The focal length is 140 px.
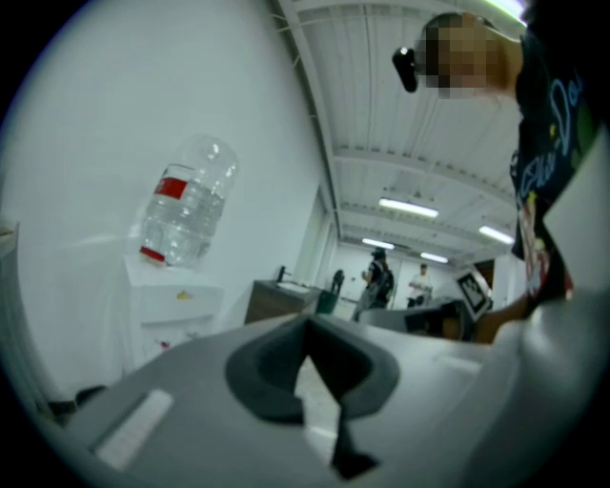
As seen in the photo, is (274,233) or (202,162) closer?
(202,162)

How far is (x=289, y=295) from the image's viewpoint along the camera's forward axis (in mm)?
1070

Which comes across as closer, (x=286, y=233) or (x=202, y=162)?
(x=202, y=162)

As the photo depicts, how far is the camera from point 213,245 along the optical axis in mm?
756

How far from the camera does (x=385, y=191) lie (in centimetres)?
268.3

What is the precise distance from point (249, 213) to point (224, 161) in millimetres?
578

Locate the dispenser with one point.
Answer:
(172,306)

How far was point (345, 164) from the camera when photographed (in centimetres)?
237.0

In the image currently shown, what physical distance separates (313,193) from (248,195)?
138.1 centimetres

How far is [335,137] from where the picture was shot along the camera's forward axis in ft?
6.133

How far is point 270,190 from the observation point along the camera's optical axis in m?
1.147

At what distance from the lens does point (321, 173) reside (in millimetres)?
2365

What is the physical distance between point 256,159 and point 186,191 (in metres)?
0.737

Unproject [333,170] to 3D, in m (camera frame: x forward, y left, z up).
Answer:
(2.325, -0.463, 1.287)

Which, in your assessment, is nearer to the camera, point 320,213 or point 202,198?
point 202,198

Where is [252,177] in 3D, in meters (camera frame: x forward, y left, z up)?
(0.919, 0.381, 0.463)

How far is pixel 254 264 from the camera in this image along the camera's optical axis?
3.760 ft

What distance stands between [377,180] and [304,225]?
1780 mm
